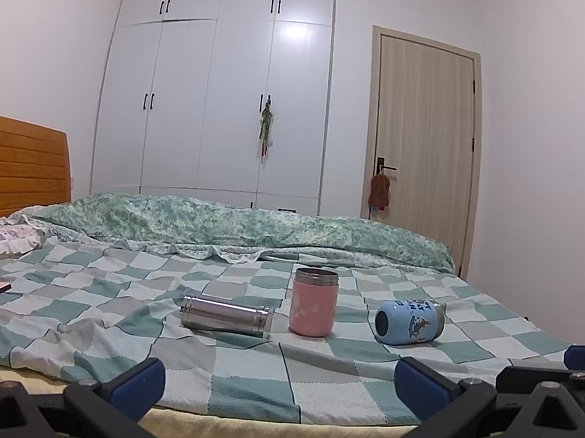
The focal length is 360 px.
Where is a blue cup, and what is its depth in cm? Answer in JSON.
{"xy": [410, 320], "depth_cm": 59.5}
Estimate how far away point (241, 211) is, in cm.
144.3
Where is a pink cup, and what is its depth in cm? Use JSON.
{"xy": [313, 302], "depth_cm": 61.9}
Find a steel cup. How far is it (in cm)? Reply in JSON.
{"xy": [227, 315], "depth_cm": 58.2}
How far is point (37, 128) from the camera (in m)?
1.566
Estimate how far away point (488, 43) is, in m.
2.098
